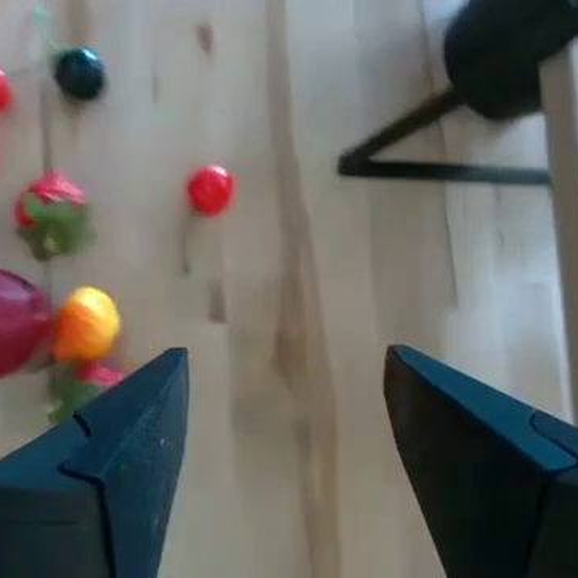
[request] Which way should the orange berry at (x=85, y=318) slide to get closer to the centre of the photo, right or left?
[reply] right
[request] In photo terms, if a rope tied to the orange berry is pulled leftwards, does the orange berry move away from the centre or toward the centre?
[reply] away from the centre
